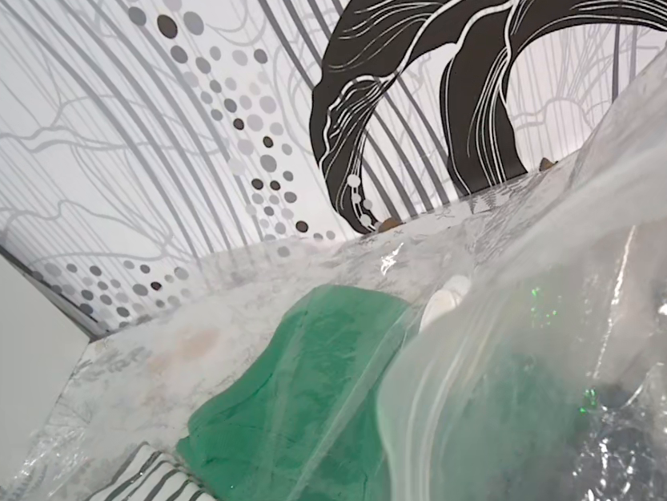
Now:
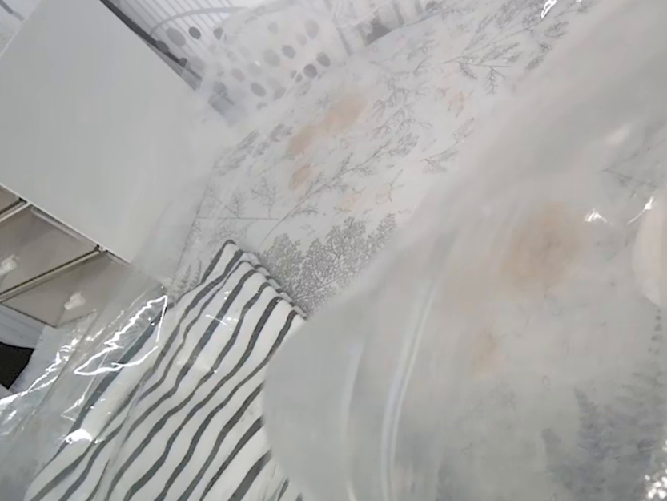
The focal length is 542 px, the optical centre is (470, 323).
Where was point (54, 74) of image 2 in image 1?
out of view
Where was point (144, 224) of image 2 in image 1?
out of view
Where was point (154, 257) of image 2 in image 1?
out of view
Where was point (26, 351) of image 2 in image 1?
out of view
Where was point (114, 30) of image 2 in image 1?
out of view
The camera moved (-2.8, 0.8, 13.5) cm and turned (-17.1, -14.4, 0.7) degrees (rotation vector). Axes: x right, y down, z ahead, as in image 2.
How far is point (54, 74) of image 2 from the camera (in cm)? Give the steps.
Match in image 1: out of view, so can't triangulate
Depth by eye ≈ 36.3 cm
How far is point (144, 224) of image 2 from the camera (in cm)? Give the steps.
Match in image 1: out of view, so can't triangulate
Depth by eye ≈ 40.1 cm
